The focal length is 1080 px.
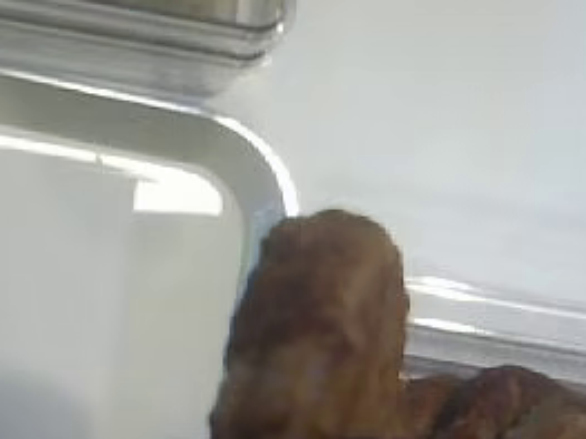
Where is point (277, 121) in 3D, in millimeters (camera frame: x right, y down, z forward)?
(-5, -29, 321)

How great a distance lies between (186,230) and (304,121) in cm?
4.8

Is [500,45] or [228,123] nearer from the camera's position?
[228,123]

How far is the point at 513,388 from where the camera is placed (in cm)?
27.4

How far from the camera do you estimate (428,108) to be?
0.331 meters

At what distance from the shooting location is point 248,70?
321mm

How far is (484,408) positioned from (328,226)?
5.64 inches

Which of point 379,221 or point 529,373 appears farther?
point 379,221

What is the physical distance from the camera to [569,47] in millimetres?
342

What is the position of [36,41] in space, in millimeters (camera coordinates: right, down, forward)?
(-66, -46, 285)

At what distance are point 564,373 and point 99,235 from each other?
5.75 inches

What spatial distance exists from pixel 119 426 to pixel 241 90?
10.3cm

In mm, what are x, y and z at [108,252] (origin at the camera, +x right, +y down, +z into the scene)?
(-52, 9, 306)

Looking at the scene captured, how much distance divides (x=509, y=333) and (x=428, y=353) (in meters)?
0.026

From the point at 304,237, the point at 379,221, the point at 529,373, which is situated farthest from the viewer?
the point at 379,221

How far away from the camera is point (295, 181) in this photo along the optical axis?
32.0cm

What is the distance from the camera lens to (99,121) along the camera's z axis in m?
0.305

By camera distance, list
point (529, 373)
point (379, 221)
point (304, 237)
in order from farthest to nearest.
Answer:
point (379, 221) > point (529, 373) > point (304, 237)

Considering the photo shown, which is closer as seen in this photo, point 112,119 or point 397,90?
point 112,119

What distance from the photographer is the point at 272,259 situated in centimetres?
13.3

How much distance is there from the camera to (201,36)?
11.51 inches

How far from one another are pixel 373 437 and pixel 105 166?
19.9 centimetres

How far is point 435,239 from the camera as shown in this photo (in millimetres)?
326
